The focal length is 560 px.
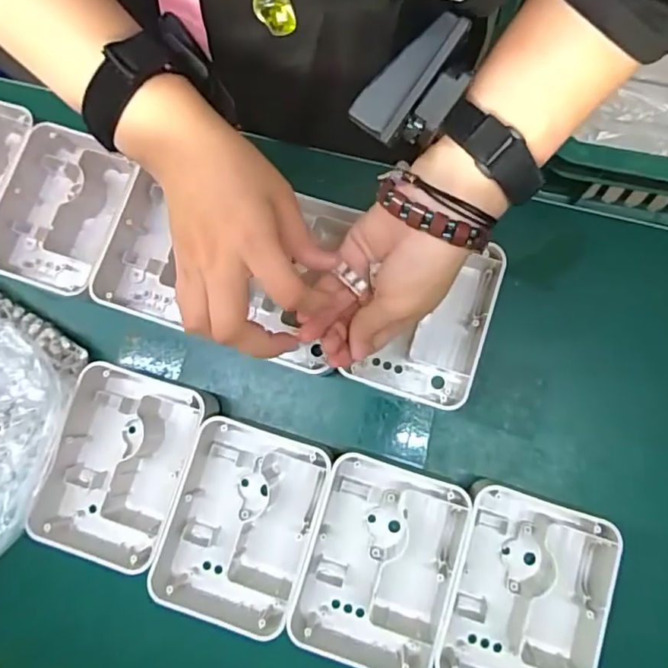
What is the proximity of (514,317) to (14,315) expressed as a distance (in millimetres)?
395

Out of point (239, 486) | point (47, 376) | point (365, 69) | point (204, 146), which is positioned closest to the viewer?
point (204, 146)

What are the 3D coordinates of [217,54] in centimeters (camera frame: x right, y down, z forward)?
(-7.5, -18.0, 34.8)

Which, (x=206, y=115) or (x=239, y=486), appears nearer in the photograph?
(x=206, y=115)

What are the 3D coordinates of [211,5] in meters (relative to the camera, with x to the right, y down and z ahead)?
(-0.073, -0.196, 0.322)

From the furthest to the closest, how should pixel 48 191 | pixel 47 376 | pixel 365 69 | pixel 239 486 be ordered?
pixel 48 191
pixel 239 486
pixel 47 376
pixel 365 69

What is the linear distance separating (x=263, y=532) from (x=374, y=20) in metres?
0.35

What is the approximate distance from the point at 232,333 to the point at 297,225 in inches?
2.73

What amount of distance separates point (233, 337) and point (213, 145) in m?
0.10

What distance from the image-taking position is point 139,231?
45.8 centimetres

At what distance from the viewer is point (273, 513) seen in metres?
0.42

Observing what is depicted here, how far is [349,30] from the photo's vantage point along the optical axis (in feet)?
1.05

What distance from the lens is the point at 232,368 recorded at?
450 mm

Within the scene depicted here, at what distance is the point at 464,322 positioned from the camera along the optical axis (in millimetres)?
432

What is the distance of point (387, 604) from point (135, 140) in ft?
1.14

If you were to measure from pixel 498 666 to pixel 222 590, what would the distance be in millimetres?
200

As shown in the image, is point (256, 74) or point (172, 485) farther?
point (172, 485)

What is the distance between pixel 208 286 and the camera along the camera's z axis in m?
0.29

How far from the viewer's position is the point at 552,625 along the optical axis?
394 mm

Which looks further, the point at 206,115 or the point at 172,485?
the point at 172,485

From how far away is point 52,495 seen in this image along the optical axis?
42.7cm

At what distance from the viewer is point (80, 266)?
0.46m

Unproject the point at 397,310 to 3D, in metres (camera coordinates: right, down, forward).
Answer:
(0.038, -0.014, 0.324)
